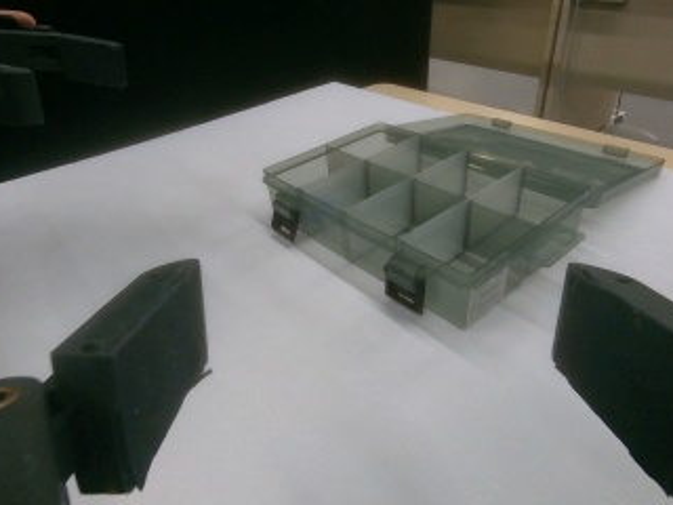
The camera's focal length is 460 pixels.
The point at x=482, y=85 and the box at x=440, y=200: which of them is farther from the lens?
Probably the point at x=482, y=85.
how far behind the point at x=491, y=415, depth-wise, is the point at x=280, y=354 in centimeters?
Something like 4.2 centimeters.
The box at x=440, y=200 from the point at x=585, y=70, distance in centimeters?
It comes to 153.1 centimeters.
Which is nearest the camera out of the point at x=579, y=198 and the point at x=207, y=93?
Looks like the point at x=579, y=198.
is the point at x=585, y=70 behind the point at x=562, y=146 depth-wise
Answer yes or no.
Yes.
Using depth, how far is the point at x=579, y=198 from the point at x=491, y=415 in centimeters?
Around 15.3 centimeters, point to point.
